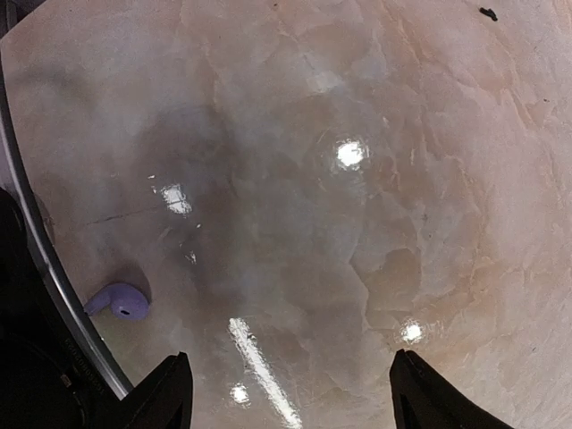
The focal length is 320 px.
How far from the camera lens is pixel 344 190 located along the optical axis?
0.381 feet

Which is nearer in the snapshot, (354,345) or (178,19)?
(178,19)

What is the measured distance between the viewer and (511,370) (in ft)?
0.449

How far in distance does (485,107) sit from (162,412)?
0.532 feet

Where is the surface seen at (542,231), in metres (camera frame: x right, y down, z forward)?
(0.129, 0.009, 0.123)

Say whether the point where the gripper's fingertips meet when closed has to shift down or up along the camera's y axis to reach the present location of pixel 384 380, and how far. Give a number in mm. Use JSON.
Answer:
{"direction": "down", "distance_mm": 28}

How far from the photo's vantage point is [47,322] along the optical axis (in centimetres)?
11.2

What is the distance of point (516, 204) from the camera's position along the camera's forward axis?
0.120m

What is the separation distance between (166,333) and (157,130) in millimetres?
84

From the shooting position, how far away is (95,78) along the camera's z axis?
0.104 metres

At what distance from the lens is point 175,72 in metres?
0.106

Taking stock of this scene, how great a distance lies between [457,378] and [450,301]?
0.050 metres

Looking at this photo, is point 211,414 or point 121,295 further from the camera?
point 211,414

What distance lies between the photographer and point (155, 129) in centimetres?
10.9

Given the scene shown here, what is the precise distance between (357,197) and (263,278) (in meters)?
0.047

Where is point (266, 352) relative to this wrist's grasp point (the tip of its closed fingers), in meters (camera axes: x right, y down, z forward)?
(-0.010, 0.008, 0.032)

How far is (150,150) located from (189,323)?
0.072m

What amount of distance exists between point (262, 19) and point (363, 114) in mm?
53

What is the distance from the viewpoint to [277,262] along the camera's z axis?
0.119 metres

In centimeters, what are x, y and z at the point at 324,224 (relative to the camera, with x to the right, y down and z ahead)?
(1.4, 0.4, 11.8)

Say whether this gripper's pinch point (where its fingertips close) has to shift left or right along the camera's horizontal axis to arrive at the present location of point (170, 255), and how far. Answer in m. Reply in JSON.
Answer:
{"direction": "left", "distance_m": 0.047}

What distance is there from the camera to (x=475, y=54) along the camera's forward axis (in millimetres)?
108

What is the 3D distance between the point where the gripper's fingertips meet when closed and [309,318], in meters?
0.032

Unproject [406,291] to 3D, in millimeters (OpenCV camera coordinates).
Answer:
(50, 32, 124)

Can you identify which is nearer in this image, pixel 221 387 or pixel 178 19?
pixel 178 19
